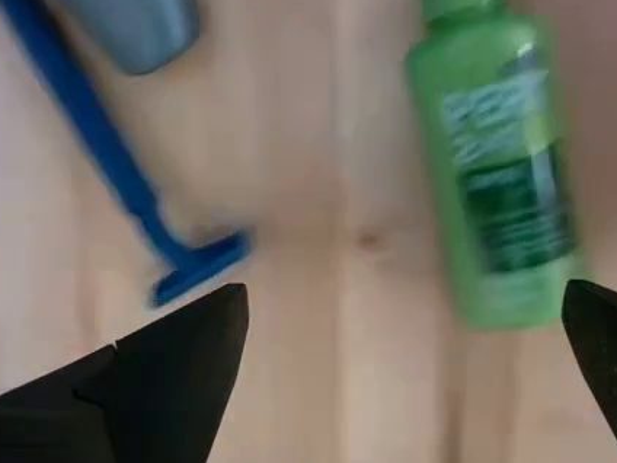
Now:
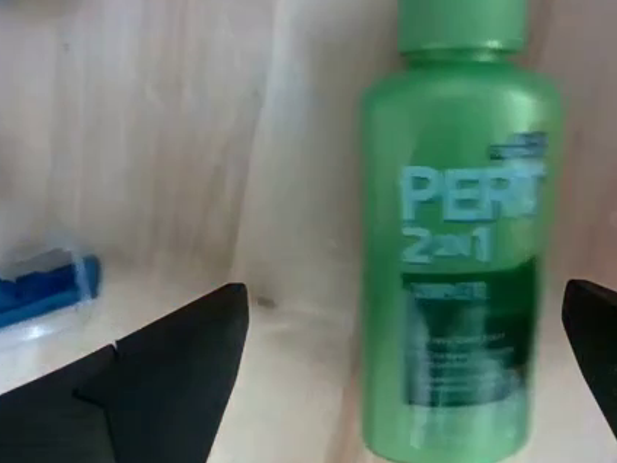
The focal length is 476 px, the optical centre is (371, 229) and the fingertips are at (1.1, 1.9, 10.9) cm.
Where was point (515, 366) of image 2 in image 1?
[565, 226]
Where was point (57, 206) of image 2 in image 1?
[220, 197]
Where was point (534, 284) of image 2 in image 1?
[561, 162]
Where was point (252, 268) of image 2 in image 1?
[356, 214]
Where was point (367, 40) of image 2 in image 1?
[401, 27]
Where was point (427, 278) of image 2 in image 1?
[475, 172]
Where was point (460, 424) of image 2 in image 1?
[535, 281]
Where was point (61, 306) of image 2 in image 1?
[232, 262]
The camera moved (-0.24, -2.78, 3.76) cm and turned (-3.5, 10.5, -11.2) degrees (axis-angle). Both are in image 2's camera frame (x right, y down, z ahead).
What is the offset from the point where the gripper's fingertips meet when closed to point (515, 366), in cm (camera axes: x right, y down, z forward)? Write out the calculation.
Same point in image 1: (565, 226)
Lens distortion: small
With the camera's turn undone = (565, 226) rotated by (3.5, -10.5, 11.2) degrees = (470, 225)
Parallax in y = 225 - 366 = -141 px
Pixels from centre = 225 - 229 = -4 px
Depth = (focal length × move down - pixels from centre × move ahead) / parallax = (476 × (-2.78) - (-4) × 3.76) / (-141) = (-1323.28 - (-15.04)) / (-141) = -1308.24 / (-141) = 9.3 cm
Right of the camera = (x - centre x) × depth / focal length = (515 - 371) × 9.3 / 476 = 2.8 cm
Down from the camera = (y - centre y) × depth / focal length = (366 - 229) × 9.3 / 476 = 2.7 cm
From the fingertips = (right, down, depth) - fingertips = (2.8, 2.7, 9.3) - (1.1, 1.9, 10.9) = (1.7, 0.8, -1.6) cm
Between the fingers? yes
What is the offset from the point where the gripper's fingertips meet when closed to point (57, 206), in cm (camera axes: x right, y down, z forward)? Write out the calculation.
Same point in image 1: (220, 197)
Lens distortion: small
With the camera's turn undone = (220, 197) rotated by (3.5, -10.5, 11.2) degrees = (129, 124)
Parallax in y = 124 - 206 = -82 px
Pixels from centre = 124 - 229 = -105 px
Depth = (focal length × move down - pixels from centre × move ahead) / parallax = (476 × (-2.78) - (-105) × 3.76) / (-82) = (-1323.28 - (-394.8)) / (-82) = -928.48 / (-82) = 11.3 cm
Right of the camera = (x - centre x) × depth / focal length = (57 - 371) × 11.3 / 476 = -7.5 cm
Down from the camera = (y - centre y) × depth / focal length = (206 - 229) × 11.3 / 476 = -0.5 cm
From the fingertips = (right, down, depth) - fingertips = (-7.5, -0.5, 11.3) - (1.1, 1.9, 10.9) = (-8.6, -2.4, 0.4) cm
Between the fingers? no
